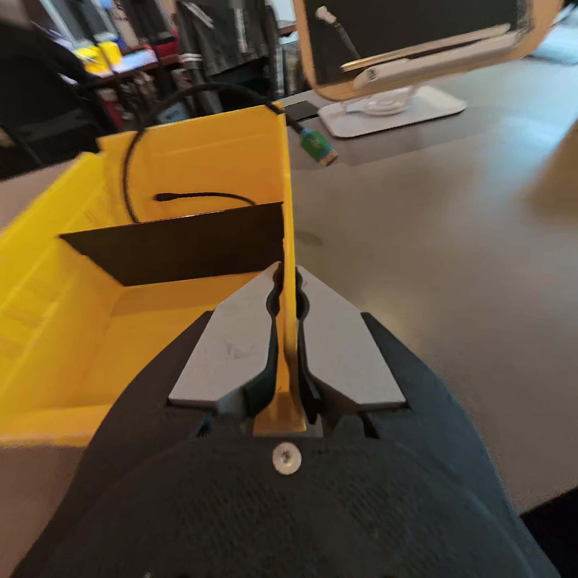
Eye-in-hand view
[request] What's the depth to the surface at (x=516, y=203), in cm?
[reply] Depth: 25.6 centimetres.
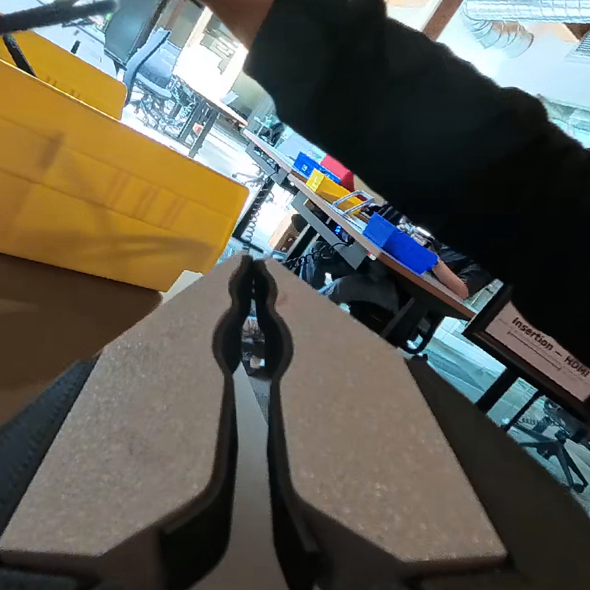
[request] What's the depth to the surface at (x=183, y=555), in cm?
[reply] Depth: 6.9 centimetres.
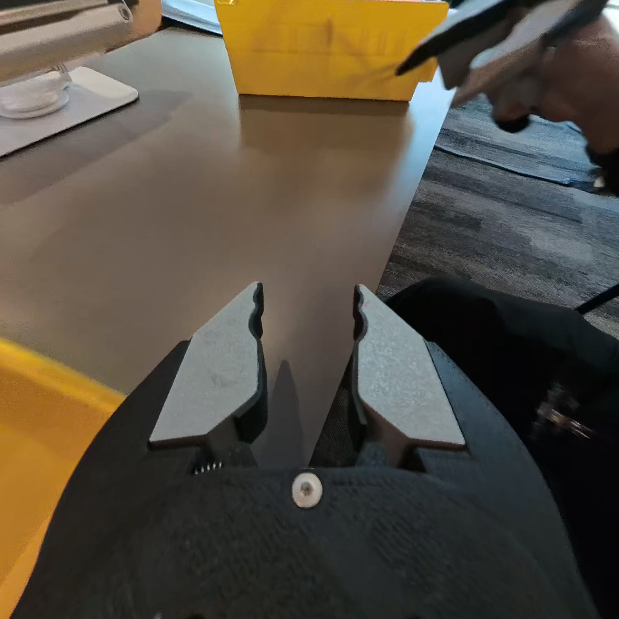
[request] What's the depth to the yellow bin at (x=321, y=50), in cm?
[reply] Depth: 34.5 centimetres.
